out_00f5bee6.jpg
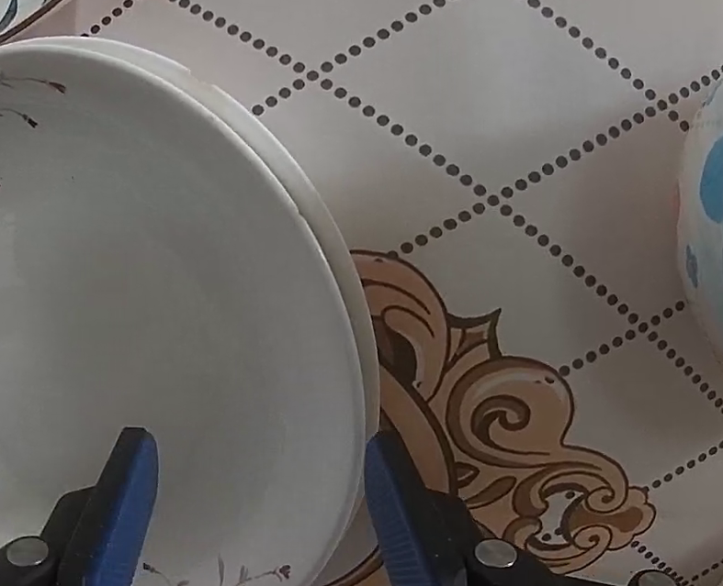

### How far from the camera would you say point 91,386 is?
Around 6.6 inches.

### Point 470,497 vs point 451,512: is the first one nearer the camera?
No

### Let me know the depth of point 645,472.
I'd estimate 6.6 inches.

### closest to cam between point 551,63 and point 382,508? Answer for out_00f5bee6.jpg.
Point 382,508 is closer.

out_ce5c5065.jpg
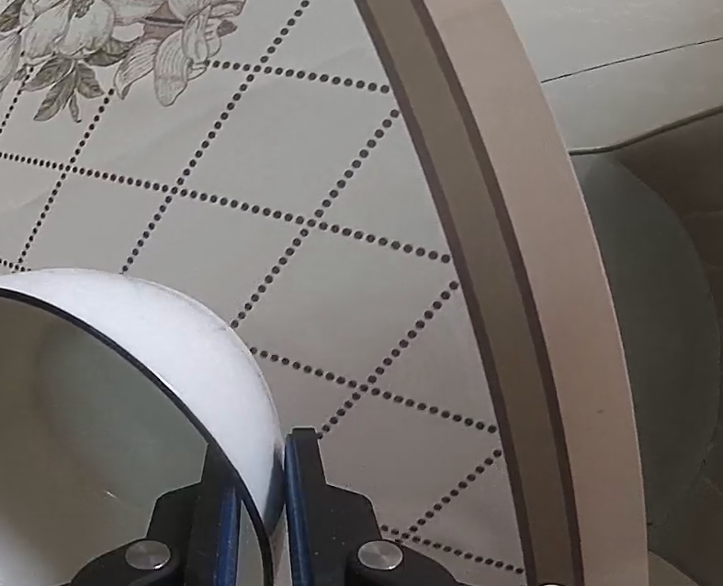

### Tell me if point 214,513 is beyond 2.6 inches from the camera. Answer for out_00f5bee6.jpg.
Yes

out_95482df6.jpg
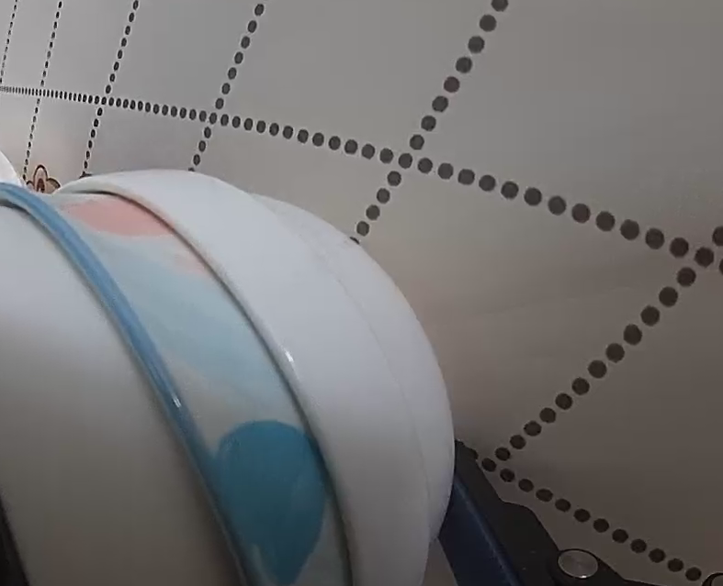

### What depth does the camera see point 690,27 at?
Point 690,27 sits about 2.9 inches away.

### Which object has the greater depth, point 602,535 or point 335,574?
That would be point 602,535.

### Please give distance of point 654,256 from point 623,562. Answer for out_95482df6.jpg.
That's roughly 2.4 inches.

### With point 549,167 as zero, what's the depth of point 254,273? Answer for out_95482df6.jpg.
Something like -1.0 inches.

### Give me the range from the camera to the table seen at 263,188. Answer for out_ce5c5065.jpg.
I'd estimate 8.5 inches.

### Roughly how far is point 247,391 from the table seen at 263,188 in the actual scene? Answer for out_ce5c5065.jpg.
The distance is about 4.7 inches.

